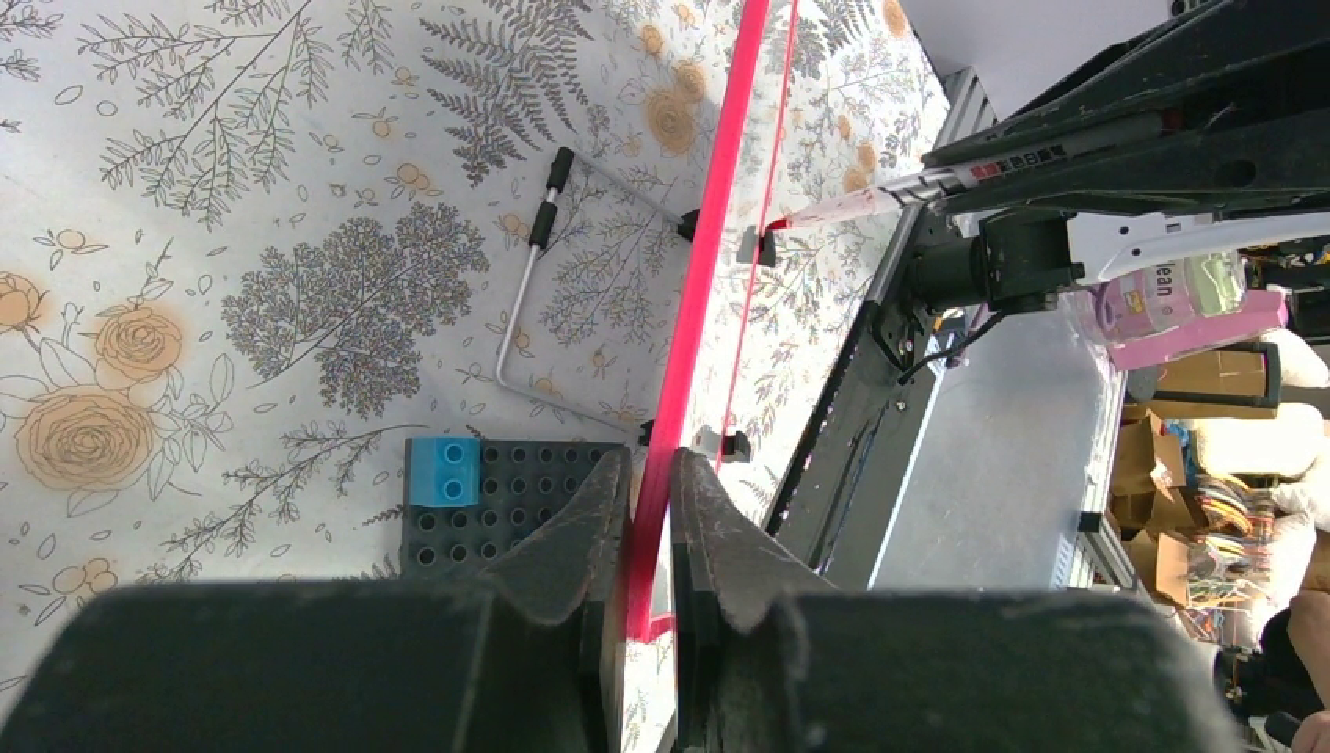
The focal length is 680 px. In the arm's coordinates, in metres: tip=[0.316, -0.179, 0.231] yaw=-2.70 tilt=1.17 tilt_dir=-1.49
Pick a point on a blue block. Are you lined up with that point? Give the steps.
Blue block: pixel (446, 455)
Going straight down, the gripper lands at: (367, 481)
Offset right in the image ≈ 0.027 m
Offset up in the image ≈ 0.012 m
Image right, in the arm's axes = (cos(yaw), sin(yaw)) = (cos(-2.70), sin(-2.70)) = (-0.904, -0.427)
Image up, in the arm's axes = (-sin(yaw), cos(yaw)) = (0.427, -0.904)
Move = offset right × image right + offset up × image up = 0.027 × (-0.904, -0.427) + 0.012 × (0.427, -0.904) = (-0.019, -0.022) m
New position = tip + move = (0.316, -0.179) + (-0.019, -0.022) = (0.297, -0.201) m
Length of the move = √((-0.019)² + (-0.022)²) = 0.029 m
Lined up (within 0.02 m)? 0.029 ≥ 0.02, so no
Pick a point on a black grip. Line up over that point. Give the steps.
Black grip: pixel (560, 168)
Going straight down, the gripper lands at: (367, 481)
Offset right in the image ≈ 0.093 m
Offset up in the image ≈ 0.184 m
Image right, in the arm's axes = (cos(yaw), sin(yaw)) = (cos(-2.70), sin(-2.70)) = (-0.904, -0.427)
Image up, in the arm's axes = (-sin(yaw), cos(yaw)) = (0.427, -0.904)
Move = offset right × image right + offset up × image up = 0.093 × (-0.904, -0.427) + 0.184 × (0.427, -0.904) = (-0.006, -0.206) m
New position = tip + move = (0.316, -0.179) + (-0.006, -0.206) = (0.310, -0.385) m
Length of the move = √((-0.006)² + (-0.206)²) = 0.206 m
Lined up already (within 0.02 m)? 0.206 ≥ 0.02, so no
